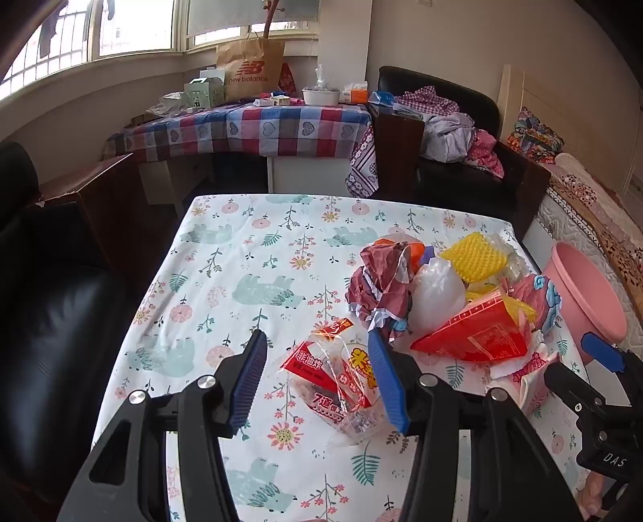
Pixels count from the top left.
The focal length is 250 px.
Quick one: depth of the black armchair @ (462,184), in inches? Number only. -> 34.2
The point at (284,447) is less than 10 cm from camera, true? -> no
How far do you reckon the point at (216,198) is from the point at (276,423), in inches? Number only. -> 11.9
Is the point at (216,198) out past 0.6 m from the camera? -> no
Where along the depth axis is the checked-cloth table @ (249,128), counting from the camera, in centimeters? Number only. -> 81.5
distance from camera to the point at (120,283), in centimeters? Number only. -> 38.6
